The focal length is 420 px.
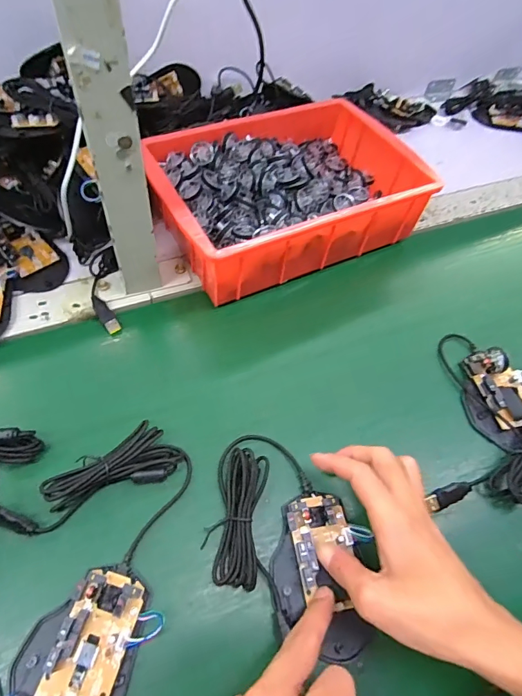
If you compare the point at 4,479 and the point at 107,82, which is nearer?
the point at 107,82

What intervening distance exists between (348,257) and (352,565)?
1.079 feet

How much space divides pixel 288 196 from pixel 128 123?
8.19 inches

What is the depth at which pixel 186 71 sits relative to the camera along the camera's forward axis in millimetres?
552

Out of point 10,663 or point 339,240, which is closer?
point 10,663

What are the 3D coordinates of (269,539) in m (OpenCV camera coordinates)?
(0.006, 0.151, 0.336)

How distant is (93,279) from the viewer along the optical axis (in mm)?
451

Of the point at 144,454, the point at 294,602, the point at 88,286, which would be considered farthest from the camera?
the point at 88,286

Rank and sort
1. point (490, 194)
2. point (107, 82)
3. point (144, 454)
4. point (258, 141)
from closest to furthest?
point (107, 82) → point (144, 454) → point (258, 141) → point (490, 194)

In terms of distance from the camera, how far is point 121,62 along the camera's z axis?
26.4 cm

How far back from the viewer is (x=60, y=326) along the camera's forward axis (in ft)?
1.365

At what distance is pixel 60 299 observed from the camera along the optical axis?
43.5 cm

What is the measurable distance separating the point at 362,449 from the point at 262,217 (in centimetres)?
26.0

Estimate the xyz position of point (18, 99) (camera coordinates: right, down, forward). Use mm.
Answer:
(-261, -267, 438)

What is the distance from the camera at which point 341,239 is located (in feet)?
1.512

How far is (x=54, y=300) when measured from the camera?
432 millimetres

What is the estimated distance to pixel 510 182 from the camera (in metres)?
0.620

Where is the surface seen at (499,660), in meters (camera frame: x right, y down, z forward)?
(0.134, 0.177, 0.247)

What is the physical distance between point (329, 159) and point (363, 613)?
493 millimetres

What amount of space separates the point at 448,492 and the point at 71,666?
0.305 metres

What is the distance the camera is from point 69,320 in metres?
0.420

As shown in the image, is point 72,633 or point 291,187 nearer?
point 72,633

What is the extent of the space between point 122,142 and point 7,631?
0.354m
